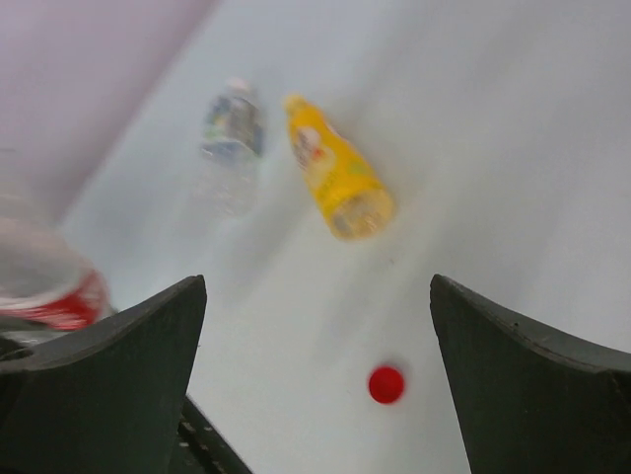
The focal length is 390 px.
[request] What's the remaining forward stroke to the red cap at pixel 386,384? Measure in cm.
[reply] 3.4 cm along the approach axis.
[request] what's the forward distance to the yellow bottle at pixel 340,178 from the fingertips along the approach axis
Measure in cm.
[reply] About 19.7 cm along the axis.
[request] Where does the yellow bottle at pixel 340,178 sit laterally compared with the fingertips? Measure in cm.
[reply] Probably 2.1 cm right.
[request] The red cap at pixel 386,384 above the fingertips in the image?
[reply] Nope.
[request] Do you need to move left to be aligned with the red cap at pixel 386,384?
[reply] Nope
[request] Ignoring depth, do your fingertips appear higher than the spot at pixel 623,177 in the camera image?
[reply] Nope.
